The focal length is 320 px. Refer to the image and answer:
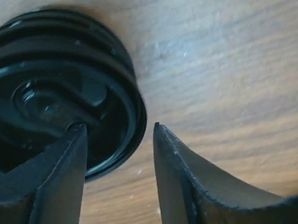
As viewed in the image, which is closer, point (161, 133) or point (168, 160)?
point (168, 160)

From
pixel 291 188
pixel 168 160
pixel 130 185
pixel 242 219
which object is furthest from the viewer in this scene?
pixel 291 188

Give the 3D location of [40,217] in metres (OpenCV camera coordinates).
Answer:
(-0.023, 0.022, 0.066)

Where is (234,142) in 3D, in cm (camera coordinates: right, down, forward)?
(6.1, 2.1, 23.5)

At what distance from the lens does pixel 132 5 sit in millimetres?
182

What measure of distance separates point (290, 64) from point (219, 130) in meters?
0.06

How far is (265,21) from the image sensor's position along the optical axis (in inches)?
7.79

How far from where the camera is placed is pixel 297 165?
253 mm

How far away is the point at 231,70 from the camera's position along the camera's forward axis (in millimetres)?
210

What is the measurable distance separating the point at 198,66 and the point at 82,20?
0.09 metres

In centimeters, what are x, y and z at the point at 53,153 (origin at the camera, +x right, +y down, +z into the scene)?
(-3.1, 1.3, 10.3)

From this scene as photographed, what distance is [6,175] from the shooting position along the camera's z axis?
85mm

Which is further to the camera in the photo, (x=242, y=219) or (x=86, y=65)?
(x=86, y=65)

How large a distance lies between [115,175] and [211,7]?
0.13m

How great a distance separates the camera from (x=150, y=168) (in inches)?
9.32

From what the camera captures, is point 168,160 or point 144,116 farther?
point 144,116

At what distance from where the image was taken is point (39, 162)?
9.5 cm

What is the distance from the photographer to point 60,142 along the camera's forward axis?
11.4 cm

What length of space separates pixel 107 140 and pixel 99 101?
0.02m

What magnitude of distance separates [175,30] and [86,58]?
8.7 cm

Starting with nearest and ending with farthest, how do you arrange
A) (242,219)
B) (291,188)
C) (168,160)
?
(242,219), (168,160), (291,188)

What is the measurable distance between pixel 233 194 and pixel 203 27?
0.14 meters

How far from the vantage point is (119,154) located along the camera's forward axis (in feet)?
0.54
